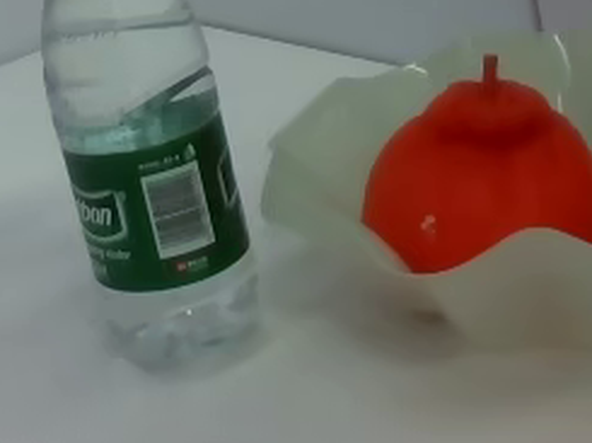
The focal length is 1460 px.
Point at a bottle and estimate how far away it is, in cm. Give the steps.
Position in the image: (126, 54)
Edge pixels: (66, 163), (223, 128)
Span in the image = √((223 - 66)² + (163 - 128)²) = 161 px
Actual span ≈ 5.8 cm
Depth = focal length × actual span / span in the image = 1460 × 5.8 / 161 = 52.6 cm
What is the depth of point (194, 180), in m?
0.515
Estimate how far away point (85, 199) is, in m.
0.529
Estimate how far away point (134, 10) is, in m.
0.507
